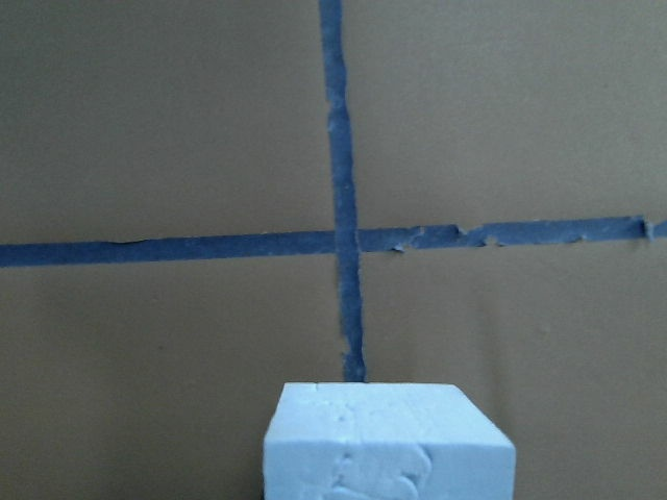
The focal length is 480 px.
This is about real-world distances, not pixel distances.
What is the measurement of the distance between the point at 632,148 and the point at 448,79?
0.271ft

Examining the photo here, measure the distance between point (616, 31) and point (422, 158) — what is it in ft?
0.328

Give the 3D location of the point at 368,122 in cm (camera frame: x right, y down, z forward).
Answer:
(1.4, -5.4, 20.7)

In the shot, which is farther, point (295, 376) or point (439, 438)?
point (295, 376)

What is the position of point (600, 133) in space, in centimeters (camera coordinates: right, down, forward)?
(11.3, -4.9, 20.4)

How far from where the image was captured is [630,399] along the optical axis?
0.198m

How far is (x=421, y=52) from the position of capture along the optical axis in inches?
8.20

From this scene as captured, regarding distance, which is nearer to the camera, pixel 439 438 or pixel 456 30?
pixel 439 438

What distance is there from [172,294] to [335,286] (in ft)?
0.228

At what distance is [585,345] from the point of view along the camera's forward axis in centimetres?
20.0

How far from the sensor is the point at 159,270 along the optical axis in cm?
20.7

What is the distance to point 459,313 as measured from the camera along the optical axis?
202 millimetres

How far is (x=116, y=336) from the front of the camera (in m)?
0.206

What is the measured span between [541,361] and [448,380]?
0.039 meters

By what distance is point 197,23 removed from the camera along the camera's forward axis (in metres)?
0.212

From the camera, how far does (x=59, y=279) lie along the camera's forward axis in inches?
8.18

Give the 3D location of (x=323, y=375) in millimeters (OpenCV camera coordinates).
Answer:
(-5, 53, 202)

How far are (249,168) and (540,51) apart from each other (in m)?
0.135

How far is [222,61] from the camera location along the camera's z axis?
0.691ft

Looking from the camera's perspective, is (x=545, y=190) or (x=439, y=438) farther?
(x=545, y=190)

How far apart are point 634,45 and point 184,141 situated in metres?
0.198
